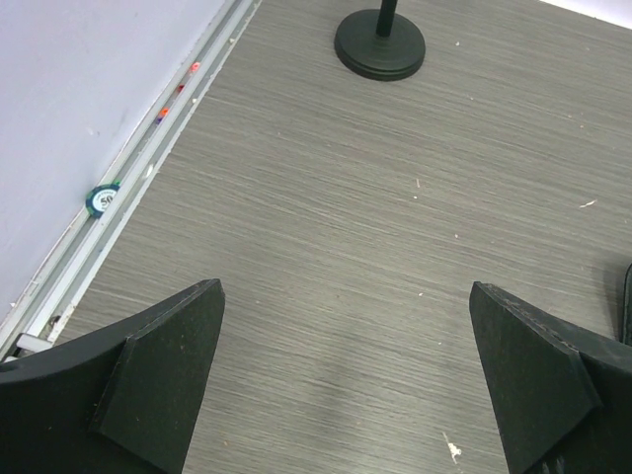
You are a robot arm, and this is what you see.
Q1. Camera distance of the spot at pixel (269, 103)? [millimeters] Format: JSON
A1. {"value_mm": 462}

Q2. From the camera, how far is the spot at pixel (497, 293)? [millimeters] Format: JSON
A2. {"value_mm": 121}

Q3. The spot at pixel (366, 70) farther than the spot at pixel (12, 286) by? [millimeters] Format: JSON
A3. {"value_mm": 79}

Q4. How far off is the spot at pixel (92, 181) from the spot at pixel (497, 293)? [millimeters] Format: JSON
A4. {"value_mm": 439}

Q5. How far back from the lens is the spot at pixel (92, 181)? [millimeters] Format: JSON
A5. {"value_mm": 452}

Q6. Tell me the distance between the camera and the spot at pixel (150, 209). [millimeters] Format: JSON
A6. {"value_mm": 400}

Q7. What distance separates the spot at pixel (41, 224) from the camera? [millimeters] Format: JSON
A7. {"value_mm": 407}

